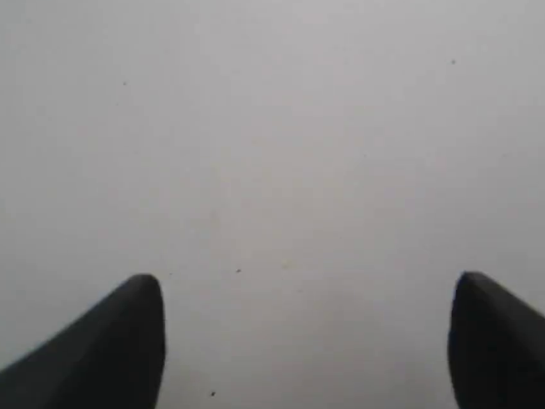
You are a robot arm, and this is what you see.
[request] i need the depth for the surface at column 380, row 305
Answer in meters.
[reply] Approximately 0.201 meters
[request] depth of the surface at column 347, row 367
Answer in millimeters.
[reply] Approximately 209 millimeters
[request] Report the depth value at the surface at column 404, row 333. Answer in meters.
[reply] Approximately 0.205 meters
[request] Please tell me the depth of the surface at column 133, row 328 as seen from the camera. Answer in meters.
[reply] Approximately 0.102 meters
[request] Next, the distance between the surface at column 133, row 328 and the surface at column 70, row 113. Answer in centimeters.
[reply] Approximately 10.2 centimeters
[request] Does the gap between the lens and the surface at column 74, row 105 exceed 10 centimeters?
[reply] Yes
